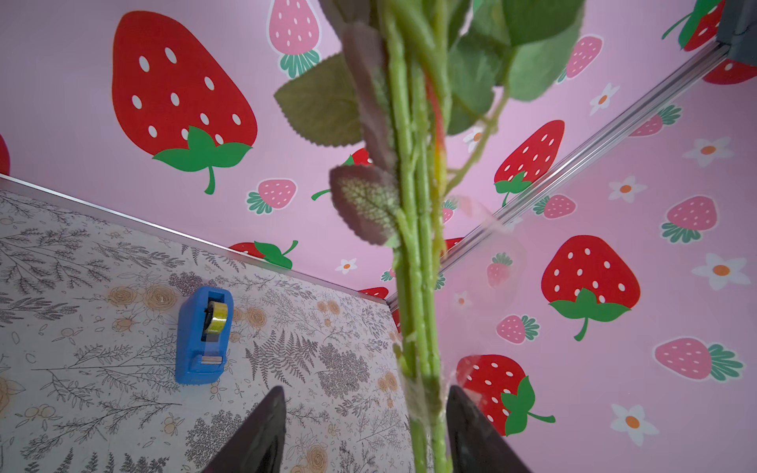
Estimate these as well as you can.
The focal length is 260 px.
1. From the fingertips, how far forward (along the gripper axis) is the yellowish tape roll at pixel (217, 308) in meters? Number only.
0.228
2. How far does the TCP still need to travel forward to reach the level of the blue dispenser at pixel (203, 329) in meters? Number only.
0.209
3. Which direction and how far sideways to align the fingertips with the yellowish tape roll at pixel (217, 308) in meters?
0.211 left
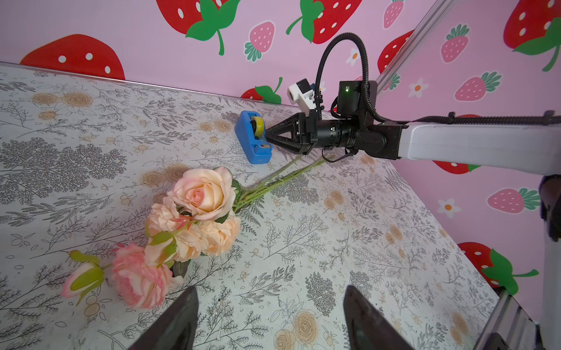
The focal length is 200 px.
4. From the fingertips, how far forward (along the gripper axis) is the yellowish tape roll at pixel (260, 123) in meters? Number only.
0.373
5. How far does the TCP still need to travel forward to reach the level of the leaf at pixel (79, 257) in meters? Number only.
0.104
6. Which direction and how far sideways to align the fingertips with the leaf at pixel (79, 257) in meters?
0.227 left
